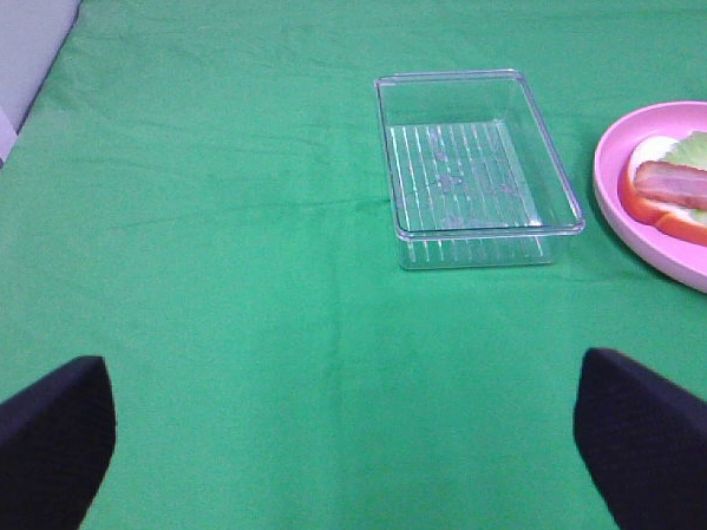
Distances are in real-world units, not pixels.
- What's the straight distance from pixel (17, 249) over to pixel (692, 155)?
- 0.547 metres
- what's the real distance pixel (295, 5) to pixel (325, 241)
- 0.367 metres
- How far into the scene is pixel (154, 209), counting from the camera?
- 0.480 metres
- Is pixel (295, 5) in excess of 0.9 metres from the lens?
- No
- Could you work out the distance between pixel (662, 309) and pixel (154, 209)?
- 0.397 metres
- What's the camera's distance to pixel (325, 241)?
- 0.461 metres
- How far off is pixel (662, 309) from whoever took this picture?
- 0.425 metres
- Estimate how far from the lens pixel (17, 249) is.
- 0.453 metres
